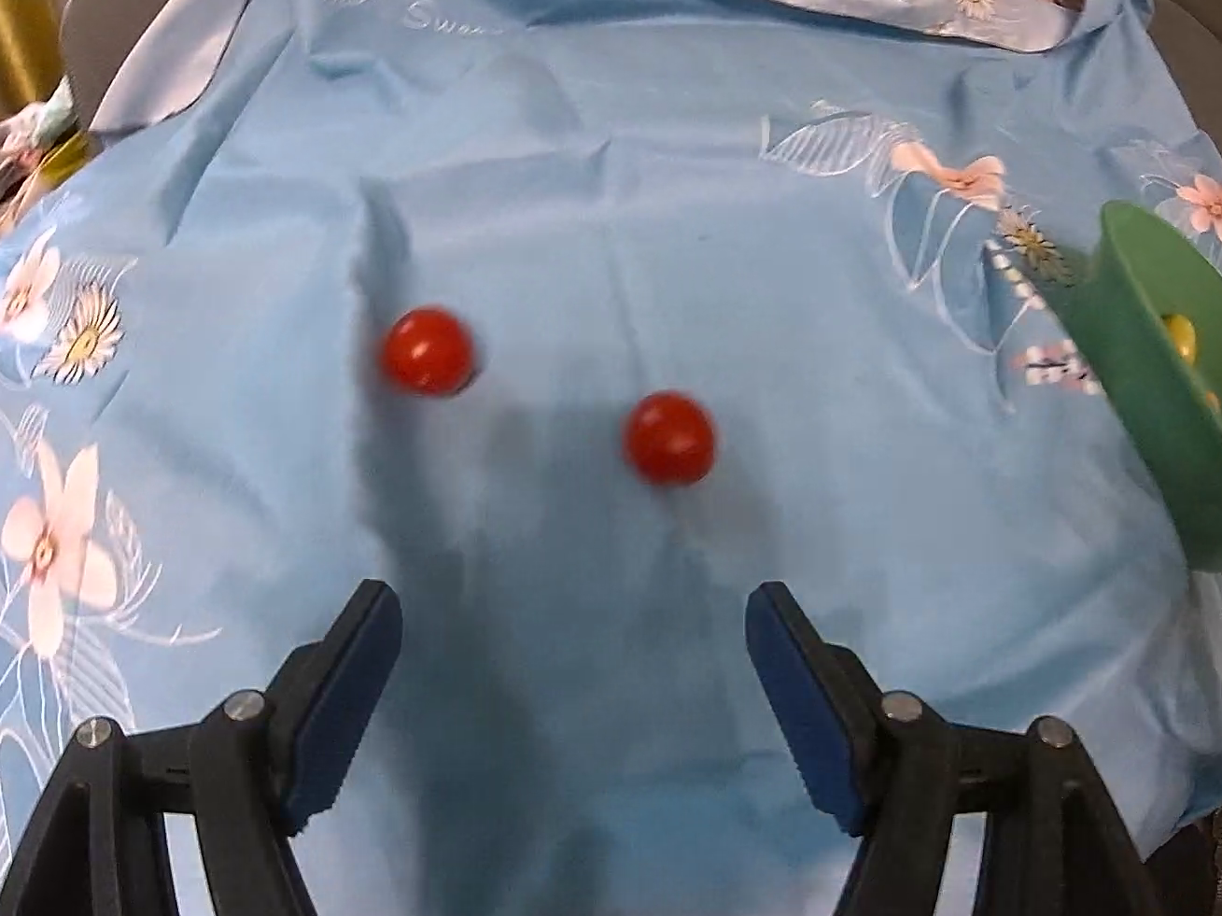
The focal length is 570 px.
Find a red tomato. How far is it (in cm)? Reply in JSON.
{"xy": [669, 432], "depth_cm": 16.7}
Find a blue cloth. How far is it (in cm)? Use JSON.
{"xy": [809, 221], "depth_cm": 24.9}
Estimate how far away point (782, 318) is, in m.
0.220
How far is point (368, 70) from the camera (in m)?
0.307
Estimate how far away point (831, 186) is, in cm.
25.6
